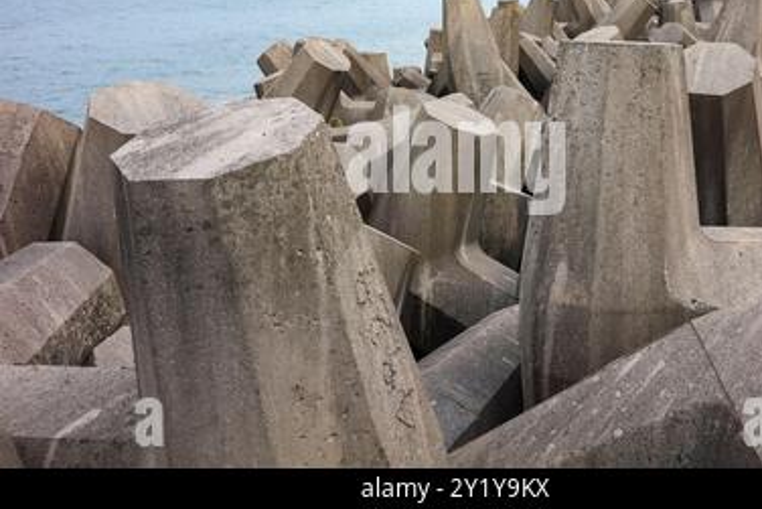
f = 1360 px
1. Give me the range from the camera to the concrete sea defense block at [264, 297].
Close to 4.14 metres.
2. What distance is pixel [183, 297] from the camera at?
Roughly 4.13 metres.
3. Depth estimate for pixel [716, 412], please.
About 4.63 metres from the camera.
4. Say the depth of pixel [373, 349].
Pixel [373, 349] sits about 4.39 metres away.
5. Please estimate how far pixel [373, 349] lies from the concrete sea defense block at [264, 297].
Straight line: 0.45 metres.
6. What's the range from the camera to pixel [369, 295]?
Depth: 4.43 metres.
